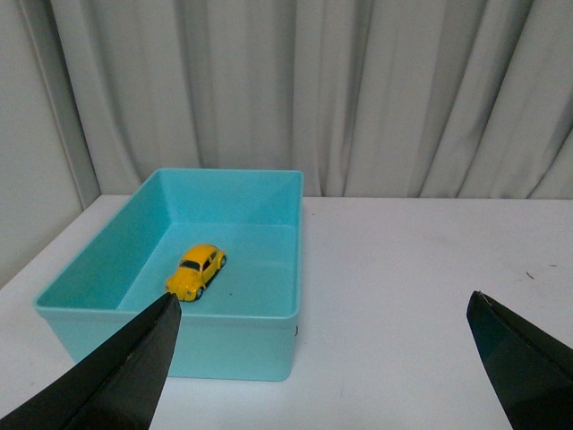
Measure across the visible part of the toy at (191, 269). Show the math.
Actual size ≈ 4.5 cm
Opposite edges: (180, 261), (209, 281)
Size in the image = sqrt((209 - 180)^2 + (281 - 261)^2) = 35 px
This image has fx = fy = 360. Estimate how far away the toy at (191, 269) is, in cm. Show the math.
Depth = focal length * actual size / size in the image = 360 * 4.5 / 35 = 46.3 cm
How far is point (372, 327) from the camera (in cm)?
42.3
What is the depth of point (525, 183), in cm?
64.4
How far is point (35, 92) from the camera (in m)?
0.533
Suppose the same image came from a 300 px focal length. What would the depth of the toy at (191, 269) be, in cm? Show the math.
Depth = focal length * actual size / size in the image = 300 * 4.5 / 35 = 38.6 cm
